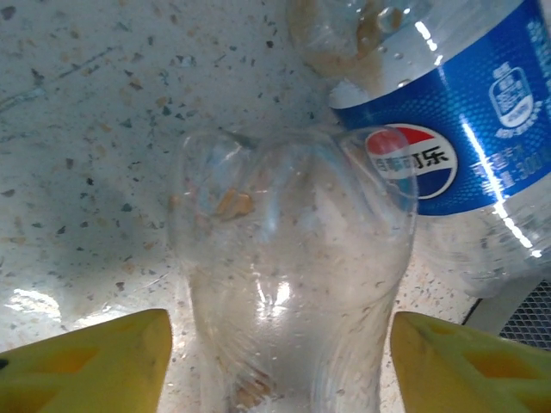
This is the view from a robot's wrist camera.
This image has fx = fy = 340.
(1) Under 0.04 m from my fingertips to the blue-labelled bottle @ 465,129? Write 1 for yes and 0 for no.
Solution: 0
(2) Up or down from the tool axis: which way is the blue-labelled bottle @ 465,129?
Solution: up
